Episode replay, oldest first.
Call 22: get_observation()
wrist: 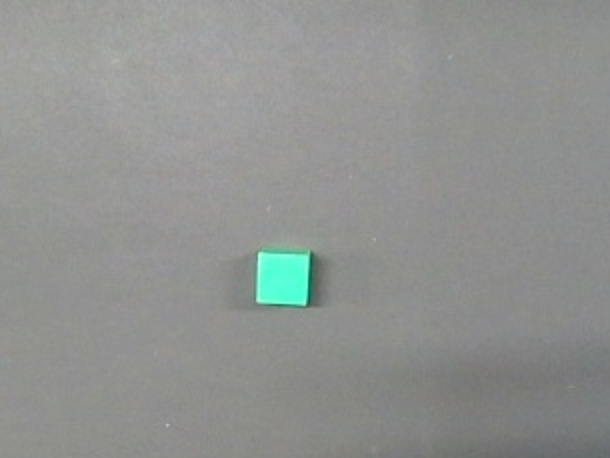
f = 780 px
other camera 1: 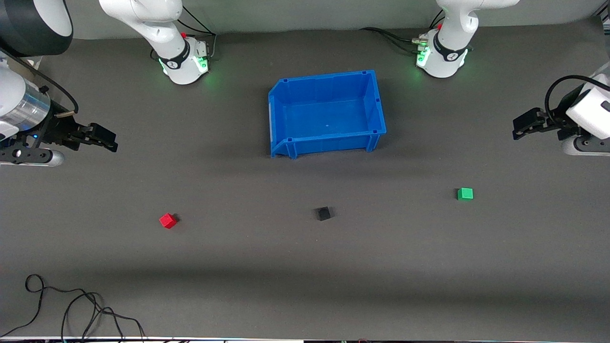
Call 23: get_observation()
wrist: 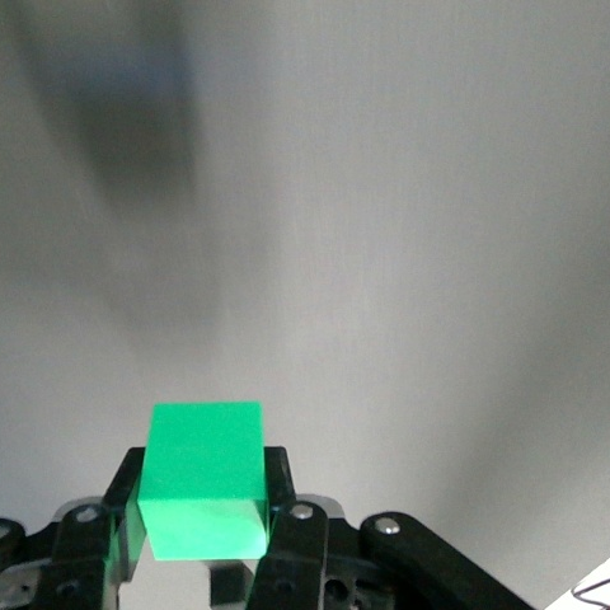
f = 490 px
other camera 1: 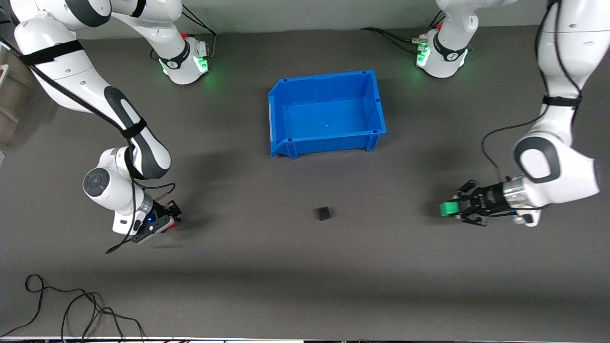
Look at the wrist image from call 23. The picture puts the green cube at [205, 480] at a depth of 133 mm.
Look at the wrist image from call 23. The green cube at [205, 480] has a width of 34 mm.
